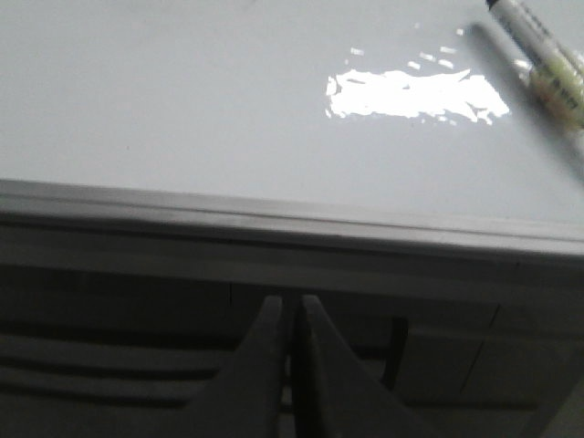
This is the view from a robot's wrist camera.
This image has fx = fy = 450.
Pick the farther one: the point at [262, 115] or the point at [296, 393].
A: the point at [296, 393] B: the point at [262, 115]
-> B
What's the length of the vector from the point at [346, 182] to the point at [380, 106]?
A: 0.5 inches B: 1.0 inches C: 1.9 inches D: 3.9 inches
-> C
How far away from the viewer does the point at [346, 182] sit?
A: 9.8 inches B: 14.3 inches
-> A
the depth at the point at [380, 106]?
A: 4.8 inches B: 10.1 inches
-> B
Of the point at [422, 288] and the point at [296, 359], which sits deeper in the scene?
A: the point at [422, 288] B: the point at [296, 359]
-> A
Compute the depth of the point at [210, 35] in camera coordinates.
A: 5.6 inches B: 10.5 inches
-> B
